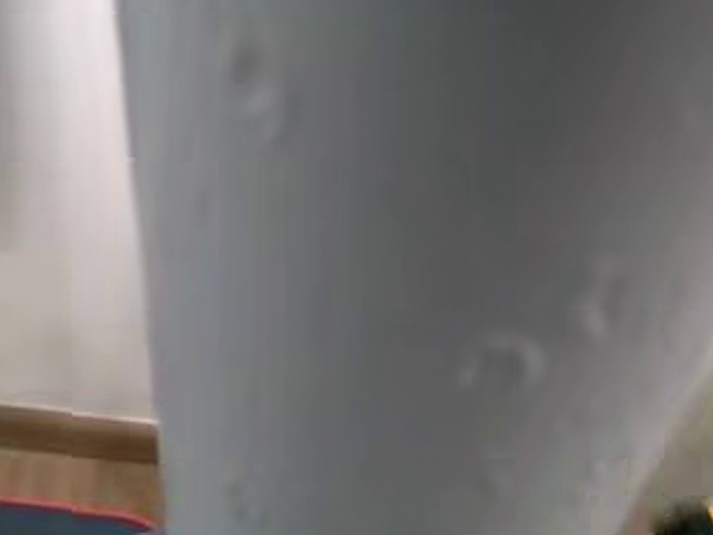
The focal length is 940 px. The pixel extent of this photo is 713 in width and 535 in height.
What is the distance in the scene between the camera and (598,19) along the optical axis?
0.037 meters

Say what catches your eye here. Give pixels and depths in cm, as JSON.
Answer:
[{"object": "white broom handle", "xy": [336, 251], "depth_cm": 4.1}]

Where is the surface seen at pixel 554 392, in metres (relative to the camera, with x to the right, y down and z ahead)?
(0.009, 0.006, 0.045)

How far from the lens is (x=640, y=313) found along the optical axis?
44mm

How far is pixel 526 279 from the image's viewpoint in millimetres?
41

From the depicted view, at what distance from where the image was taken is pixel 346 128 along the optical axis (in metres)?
0.039

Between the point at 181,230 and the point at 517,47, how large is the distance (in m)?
0.017

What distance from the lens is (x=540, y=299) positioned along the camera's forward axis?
42 millimetres

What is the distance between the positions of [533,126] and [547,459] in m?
0.017

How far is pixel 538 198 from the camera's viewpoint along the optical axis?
4.0 cm

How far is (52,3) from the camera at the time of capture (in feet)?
2.013

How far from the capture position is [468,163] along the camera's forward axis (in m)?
0.039

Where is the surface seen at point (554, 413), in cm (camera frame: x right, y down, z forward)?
(0.9, 0.7, 4.5)
